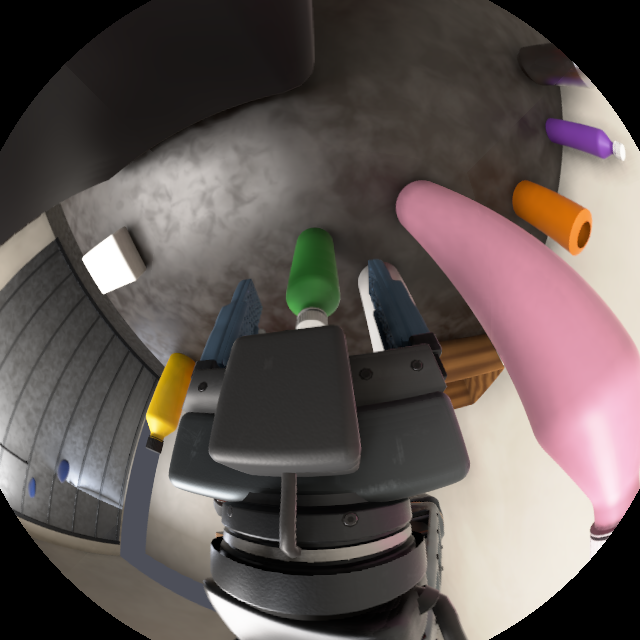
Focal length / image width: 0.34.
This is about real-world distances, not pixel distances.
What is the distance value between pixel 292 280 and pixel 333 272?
3.9 centimetres

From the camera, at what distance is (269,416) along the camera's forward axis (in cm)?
4.0

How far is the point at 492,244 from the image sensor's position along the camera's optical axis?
9.5cm

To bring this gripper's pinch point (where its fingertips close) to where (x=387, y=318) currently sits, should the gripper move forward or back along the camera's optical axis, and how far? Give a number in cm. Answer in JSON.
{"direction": "back", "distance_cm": 5.4}

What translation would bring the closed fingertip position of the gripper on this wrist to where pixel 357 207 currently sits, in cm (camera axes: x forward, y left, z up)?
(8.6, -5.3, 11.3)

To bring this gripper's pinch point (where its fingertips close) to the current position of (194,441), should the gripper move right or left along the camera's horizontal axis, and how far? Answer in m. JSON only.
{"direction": "left", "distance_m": 0.035}

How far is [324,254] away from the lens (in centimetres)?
20.7

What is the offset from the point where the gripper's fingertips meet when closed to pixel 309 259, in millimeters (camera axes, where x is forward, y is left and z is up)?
(38, 3, 30)

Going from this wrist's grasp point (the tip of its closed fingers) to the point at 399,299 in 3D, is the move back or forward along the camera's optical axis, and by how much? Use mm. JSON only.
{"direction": "back", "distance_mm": 49}

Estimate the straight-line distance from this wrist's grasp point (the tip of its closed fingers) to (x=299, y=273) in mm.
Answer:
30

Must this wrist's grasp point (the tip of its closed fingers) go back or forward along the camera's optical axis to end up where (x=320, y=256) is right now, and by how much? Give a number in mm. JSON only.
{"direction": "forward", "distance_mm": 44}

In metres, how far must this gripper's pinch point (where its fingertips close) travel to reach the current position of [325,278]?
0.023

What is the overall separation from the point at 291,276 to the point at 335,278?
1.54 inches

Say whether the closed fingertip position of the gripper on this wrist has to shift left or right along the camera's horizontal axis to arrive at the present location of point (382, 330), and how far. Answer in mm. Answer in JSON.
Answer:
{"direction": "right", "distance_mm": 43}

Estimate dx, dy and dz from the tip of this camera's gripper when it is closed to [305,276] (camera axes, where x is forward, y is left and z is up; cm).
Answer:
(1.8, 0.6, 0.9)

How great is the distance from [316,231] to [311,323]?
143mm

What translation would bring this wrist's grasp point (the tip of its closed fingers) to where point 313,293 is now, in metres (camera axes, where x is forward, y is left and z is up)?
(0.015, -0.001, -0.005)

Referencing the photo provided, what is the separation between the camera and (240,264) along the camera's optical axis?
29.7 cm

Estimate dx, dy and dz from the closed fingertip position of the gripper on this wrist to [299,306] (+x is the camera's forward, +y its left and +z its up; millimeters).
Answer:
(20, 10, -15)

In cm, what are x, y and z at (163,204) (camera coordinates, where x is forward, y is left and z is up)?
(21.9, 21.9, 16.2)
